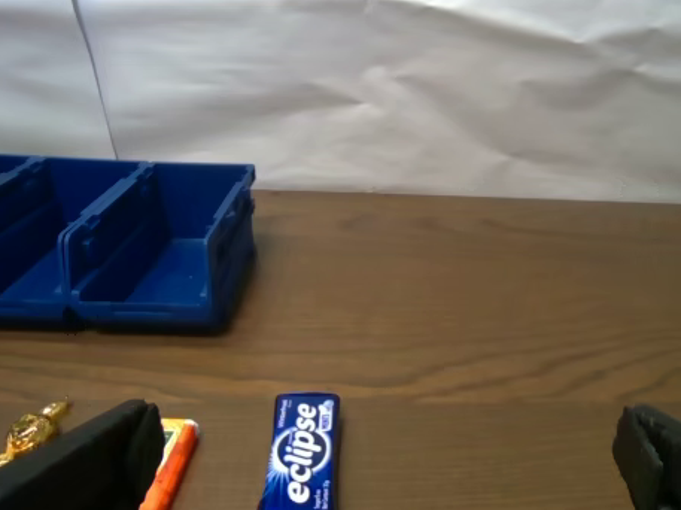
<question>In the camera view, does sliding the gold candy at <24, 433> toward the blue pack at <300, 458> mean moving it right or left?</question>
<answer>right</answer>
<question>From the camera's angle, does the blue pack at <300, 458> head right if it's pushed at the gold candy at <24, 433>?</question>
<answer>no</answer>
